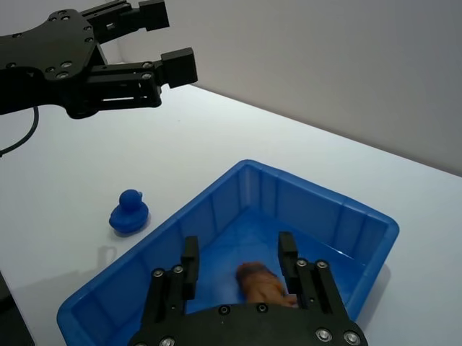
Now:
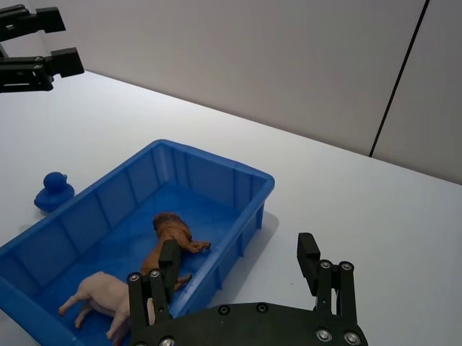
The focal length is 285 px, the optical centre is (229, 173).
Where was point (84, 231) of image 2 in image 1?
[163, 265]
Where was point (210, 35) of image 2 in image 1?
[299, 38]
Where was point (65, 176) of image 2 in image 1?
[140, 194]
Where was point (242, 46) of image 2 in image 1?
[338, 51]
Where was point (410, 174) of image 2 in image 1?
out of view
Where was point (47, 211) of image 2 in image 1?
[121, 232]
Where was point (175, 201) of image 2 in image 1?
[260, 232]
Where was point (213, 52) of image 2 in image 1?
[300, 58]
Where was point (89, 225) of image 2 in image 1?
[169, 258]
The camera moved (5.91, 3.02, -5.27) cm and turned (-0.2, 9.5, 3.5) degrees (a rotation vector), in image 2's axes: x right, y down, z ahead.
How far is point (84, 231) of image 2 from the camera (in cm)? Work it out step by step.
Match in image 1: (163, 265)
Lens distortion: small
Without the rotation = (163, 265) rotated by (0.2, -9.5, -3.5) degrees = (117, 274)
Shift in y = 274 − 231 = 43 px
Pixels from centre = 274 − 173 = 101 px
Depth = (focal length × move down − pixels from centre × move ahead) ÷ shift = (285 × 3.02 − 101 × (-5.27)) ÷ 43 = (860.7 − (-532.27)) ÷ 43 = 1392.97 ÷ 43 = 32.4 cm
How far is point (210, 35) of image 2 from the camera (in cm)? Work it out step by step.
Match in image 1: (299, 38)
Lens distortion: small
Without the rotation = (299, 38) rotated by (0.2, -9.5, -3.5) degrees = (242, 38)
Shift in x = 242 − 210 = 32 px
Pixels from centre = 242 − 229 = 13 px
Depth = (focal length × move right − pixels from centre × move ahead) ÷ shift = (285 × 5.91 − 13 × (-5.27)) ÷ 32 = (1684.35 − (-68.51)) ÷ 32 = 1752.86 ÷ 32 = 54.8 cm
